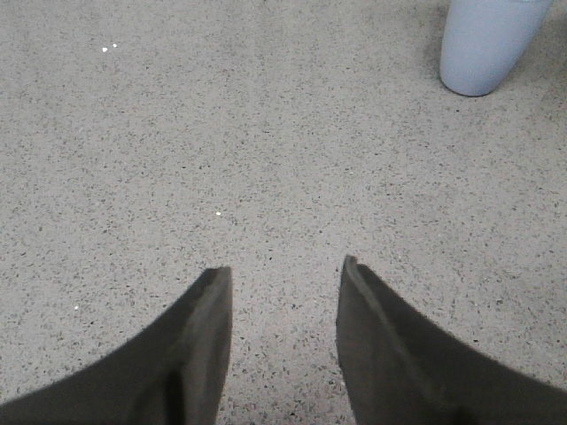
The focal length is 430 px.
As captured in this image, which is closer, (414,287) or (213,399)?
(213,399)

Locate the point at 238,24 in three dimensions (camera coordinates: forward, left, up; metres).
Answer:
(0.492, 0.051, 0.190)

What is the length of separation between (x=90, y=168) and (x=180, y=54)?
0.166m

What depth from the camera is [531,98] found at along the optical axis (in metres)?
0.414

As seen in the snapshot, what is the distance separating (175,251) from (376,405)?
0.251 m

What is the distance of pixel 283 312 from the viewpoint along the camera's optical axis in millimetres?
290

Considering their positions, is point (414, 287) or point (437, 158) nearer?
point (414, 287)

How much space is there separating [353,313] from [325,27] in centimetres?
44.0

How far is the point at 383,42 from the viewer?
0.470 m

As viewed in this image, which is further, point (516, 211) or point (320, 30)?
point (320, 30)

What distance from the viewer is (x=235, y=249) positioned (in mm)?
318

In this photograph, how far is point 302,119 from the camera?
0.400 m

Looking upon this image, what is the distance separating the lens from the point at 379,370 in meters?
0.085

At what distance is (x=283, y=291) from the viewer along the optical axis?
29.9 cm

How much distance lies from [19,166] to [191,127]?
0.478 feet

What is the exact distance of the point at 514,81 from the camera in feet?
1.412

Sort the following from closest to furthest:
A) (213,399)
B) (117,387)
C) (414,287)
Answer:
(117,387), (213,399), (414,287)

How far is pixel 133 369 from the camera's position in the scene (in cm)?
6.9

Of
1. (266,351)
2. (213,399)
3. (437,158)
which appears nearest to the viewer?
(213,399)

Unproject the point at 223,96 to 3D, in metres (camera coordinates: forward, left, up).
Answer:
(0.419, 0.058, 0.092)

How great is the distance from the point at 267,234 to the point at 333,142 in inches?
4.33

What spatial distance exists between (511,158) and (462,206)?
7.3cm

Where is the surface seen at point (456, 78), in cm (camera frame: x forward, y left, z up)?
(40.5, -16.0, 10.6)
